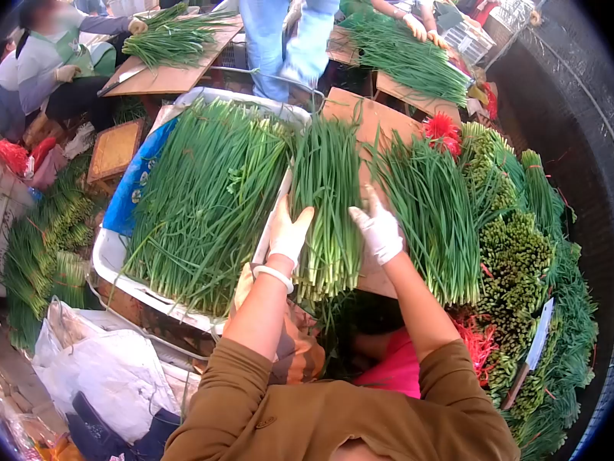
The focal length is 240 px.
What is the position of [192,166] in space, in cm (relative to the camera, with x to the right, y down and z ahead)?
(-32.6, -18.3, 60.2)

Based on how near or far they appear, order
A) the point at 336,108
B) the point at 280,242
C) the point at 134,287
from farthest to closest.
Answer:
the point at 336,108, the point at 134,287, the point at 280,242

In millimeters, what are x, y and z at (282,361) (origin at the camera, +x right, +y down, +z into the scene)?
(-42, 233, 372)

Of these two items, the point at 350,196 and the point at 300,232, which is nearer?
the point at 300,232

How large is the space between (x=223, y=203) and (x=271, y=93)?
23.09 inches

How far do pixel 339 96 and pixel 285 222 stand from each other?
473mm

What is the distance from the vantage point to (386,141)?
61.3 centimetres

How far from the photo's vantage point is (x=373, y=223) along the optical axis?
410mm

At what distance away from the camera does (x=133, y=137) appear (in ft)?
2.041

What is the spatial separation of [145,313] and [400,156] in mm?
1019

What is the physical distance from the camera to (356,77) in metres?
1.141

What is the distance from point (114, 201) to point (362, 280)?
66.4cm

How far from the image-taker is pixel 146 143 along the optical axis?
533 millimetres

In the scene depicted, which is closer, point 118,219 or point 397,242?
point 397,242

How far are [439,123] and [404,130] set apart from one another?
0.127 metres

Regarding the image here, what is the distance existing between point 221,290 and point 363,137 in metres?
0.552

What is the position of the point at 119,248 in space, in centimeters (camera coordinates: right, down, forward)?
(-53.3, 5.2, 51.7)

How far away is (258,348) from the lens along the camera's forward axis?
1.027ft

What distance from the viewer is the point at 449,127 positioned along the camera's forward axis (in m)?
0.606

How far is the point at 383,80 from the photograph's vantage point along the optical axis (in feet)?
2.330

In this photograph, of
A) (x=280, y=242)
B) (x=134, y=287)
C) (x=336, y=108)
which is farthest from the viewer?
(x=336, y=108)

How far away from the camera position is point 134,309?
27.03 inches

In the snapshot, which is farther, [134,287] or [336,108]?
[336,108]
